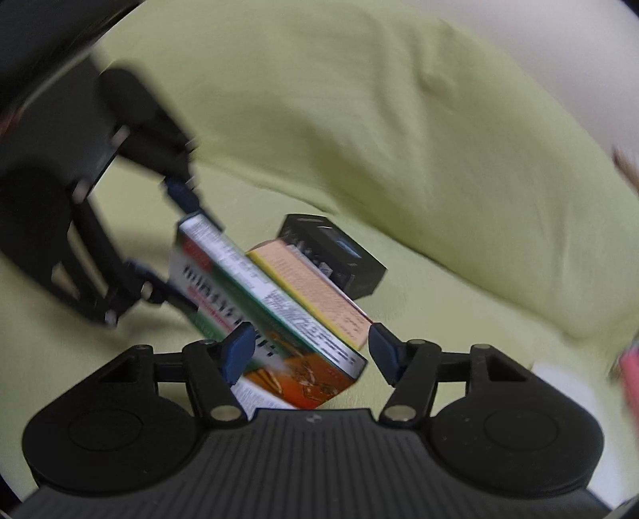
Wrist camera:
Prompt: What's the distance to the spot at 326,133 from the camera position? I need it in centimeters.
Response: About 48.6 centimetres.

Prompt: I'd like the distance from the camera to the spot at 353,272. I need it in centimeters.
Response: About 29.4 centimetres.

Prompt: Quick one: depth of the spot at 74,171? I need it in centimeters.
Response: About 9.2 centimetres.

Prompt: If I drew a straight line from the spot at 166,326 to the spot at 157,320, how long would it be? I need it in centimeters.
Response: About 0.9 centimetres.

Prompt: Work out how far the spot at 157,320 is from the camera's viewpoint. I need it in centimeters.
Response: About 19.5 centimetres.

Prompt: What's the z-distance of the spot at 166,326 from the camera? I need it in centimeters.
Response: About 19.4 centimetres.

